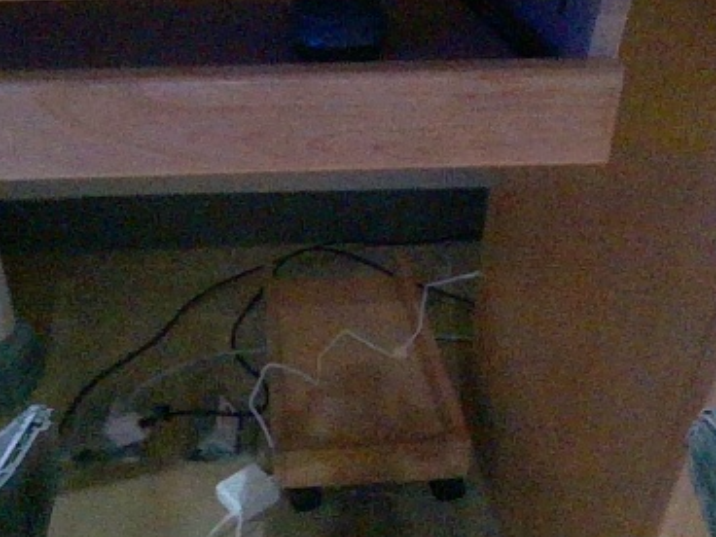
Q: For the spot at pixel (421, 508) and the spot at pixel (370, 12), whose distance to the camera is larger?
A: spot at pixel (421, 508)
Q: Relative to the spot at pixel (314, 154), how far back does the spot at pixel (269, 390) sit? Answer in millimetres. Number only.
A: 641
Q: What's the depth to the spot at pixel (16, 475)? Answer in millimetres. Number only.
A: 85
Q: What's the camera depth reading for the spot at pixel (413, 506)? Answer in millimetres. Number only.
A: 954
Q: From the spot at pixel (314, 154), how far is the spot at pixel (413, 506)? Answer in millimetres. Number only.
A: 695
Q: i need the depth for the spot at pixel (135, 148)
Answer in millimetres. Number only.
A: 346
